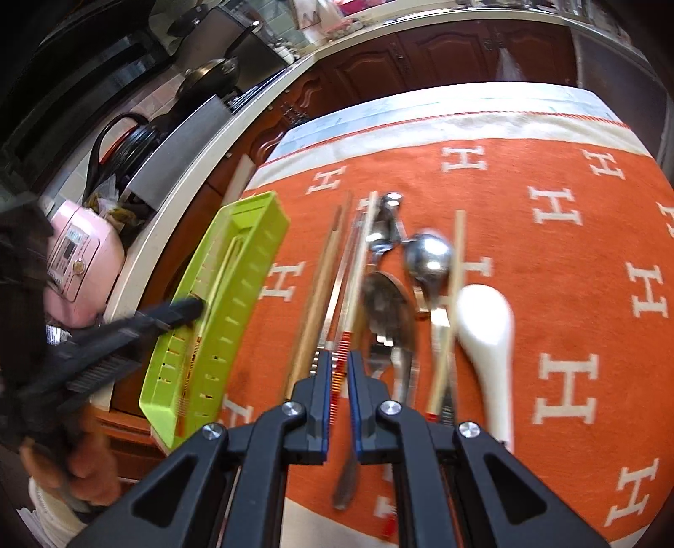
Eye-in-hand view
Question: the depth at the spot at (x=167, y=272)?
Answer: 39.9cm

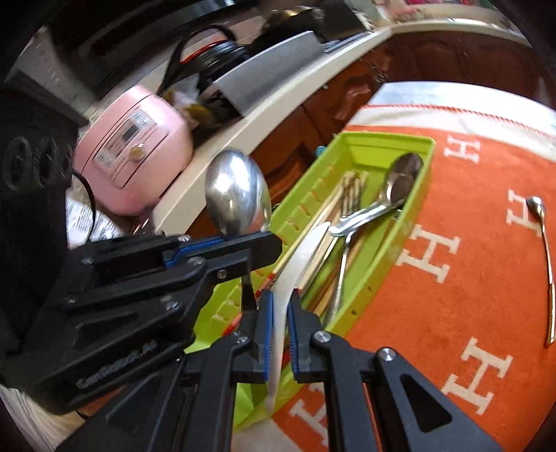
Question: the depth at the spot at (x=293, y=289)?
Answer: 11.6cm

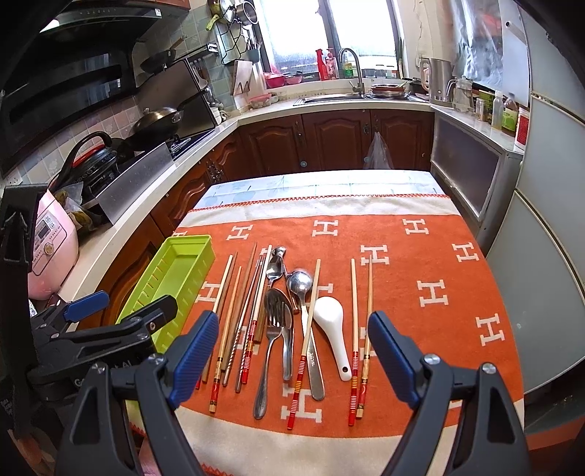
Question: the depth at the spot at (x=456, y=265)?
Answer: 29.7cm

